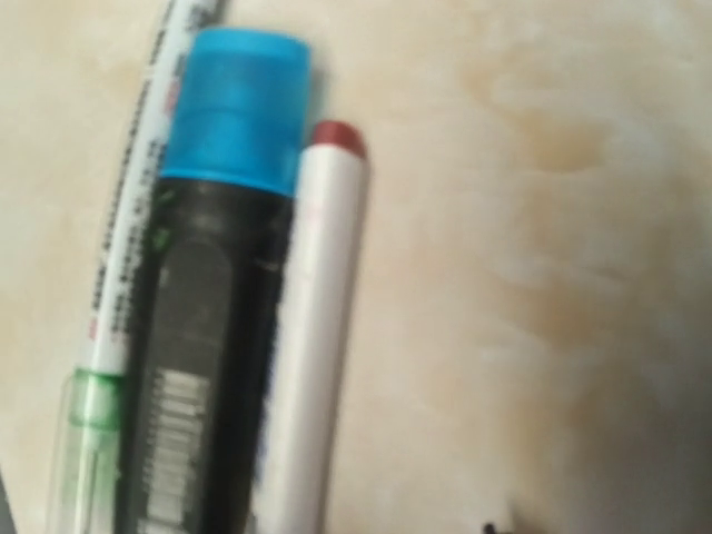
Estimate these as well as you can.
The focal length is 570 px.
[request] Where in the image can you see a blue-capped marker? Not visible? Then just say 'absent'.
[reply] 211,310
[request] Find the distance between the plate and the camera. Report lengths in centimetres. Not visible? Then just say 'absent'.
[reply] absent
